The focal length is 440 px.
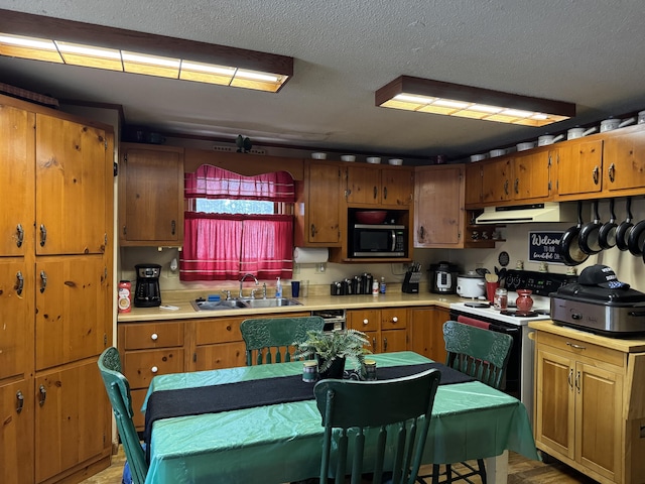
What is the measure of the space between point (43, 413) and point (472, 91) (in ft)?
10.2

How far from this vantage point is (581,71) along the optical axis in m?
2.36

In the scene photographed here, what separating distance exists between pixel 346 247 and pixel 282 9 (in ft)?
8.95

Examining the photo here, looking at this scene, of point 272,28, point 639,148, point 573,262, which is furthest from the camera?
point 573,262

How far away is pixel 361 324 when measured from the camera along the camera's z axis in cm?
388

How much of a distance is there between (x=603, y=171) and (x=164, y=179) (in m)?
3.22

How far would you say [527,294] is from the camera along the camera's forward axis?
3479mm

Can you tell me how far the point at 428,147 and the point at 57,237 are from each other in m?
3.33

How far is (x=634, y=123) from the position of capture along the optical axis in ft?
9.35

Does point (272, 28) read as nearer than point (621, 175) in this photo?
Yes

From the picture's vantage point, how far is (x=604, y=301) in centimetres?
255

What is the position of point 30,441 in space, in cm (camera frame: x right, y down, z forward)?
(-160, 109, 240)

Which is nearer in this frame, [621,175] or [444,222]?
[621,175]

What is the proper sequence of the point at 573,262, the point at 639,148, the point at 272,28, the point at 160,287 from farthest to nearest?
the point at 160,287
the point at 573,262
the point at 639,148
the point at 272,28

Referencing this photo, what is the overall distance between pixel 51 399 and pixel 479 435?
233 cm

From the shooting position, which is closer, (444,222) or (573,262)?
(573,262)

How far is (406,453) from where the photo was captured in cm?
154

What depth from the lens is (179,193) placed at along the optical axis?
3617 millimetres

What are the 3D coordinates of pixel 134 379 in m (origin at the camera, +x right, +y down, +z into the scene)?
(-1.38, 1.01, 3.21)

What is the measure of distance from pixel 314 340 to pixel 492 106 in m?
1.88

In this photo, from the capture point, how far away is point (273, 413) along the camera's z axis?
5.39 ft

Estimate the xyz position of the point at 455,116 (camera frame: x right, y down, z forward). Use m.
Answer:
(0.93, -0.88, 3.09)

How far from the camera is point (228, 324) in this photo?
135 inches
